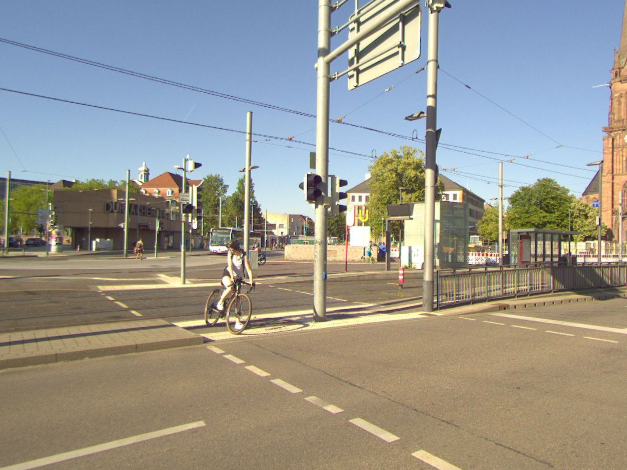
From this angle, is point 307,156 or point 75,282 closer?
point 307,156

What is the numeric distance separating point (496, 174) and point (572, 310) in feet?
72.5

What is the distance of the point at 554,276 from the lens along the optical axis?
14383mm

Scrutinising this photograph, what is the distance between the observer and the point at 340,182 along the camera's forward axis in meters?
9.36

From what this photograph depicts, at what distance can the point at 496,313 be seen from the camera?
9.98m

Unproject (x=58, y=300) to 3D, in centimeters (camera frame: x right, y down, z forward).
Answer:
(-659, 163, 1109)

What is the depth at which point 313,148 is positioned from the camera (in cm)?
907

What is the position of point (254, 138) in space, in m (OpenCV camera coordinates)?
(-2.73, -4.28, 19.73)

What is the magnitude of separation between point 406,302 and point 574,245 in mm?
48971

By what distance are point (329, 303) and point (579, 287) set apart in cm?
952

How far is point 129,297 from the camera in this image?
39.1ft

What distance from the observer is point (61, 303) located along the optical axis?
418 inches

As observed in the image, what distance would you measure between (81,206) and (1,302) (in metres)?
50.2

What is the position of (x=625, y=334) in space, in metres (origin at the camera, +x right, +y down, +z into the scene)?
(5.37, 1.65, 7.48)

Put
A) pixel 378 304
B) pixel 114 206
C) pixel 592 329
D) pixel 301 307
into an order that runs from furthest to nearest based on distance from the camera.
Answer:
pixel 114 206
pixel 378 304
pixel 301 307
pixel 592 329

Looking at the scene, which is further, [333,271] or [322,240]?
[333,271]

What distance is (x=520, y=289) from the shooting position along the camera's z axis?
1326 centimetres

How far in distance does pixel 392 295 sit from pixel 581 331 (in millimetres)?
6342

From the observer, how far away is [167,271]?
62.1ft

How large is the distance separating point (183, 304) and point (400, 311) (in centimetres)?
545

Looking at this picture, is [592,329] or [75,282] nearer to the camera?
[592,329]

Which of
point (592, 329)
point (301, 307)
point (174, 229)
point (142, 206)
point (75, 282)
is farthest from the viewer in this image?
point (174, 229)

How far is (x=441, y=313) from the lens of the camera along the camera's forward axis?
9.93 metres
